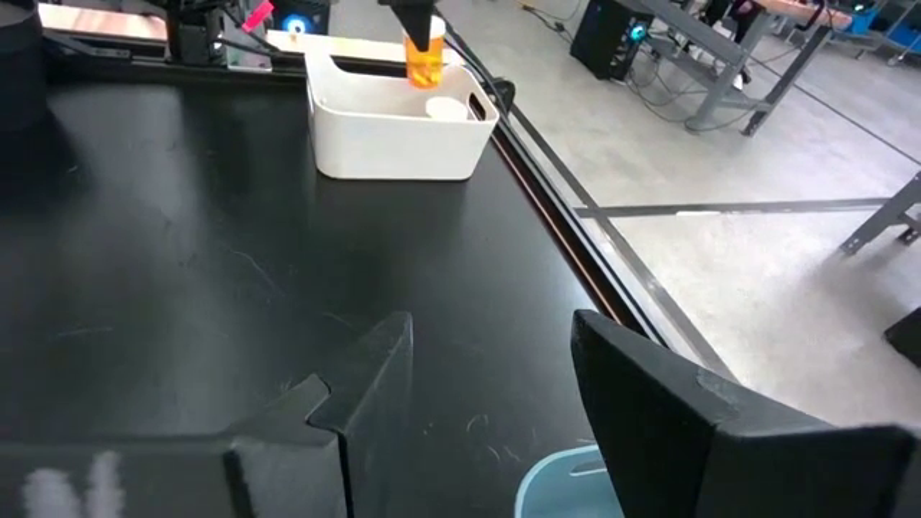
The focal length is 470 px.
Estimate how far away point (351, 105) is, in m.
0.56
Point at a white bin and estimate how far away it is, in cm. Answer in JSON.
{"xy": [379, 138], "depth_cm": 46.2}
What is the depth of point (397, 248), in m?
0.44
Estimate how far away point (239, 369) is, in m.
0.32
